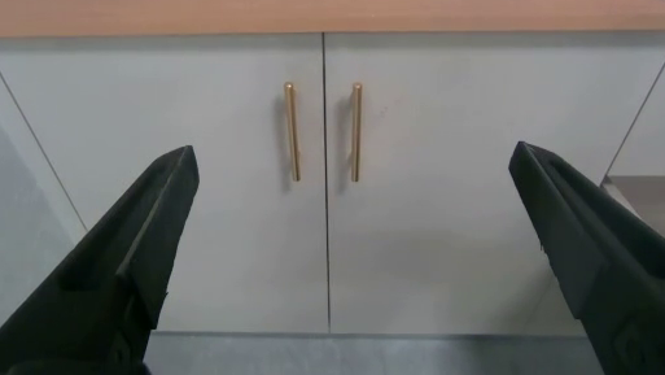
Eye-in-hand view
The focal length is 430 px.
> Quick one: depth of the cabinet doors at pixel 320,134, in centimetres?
54.9 centimetres
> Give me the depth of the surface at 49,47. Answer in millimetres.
461 millimetres
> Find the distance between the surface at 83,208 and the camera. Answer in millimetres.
634 millimetres
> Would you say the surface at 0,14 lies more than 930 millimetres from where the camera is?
no
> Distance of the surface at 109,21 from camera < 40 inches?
yes
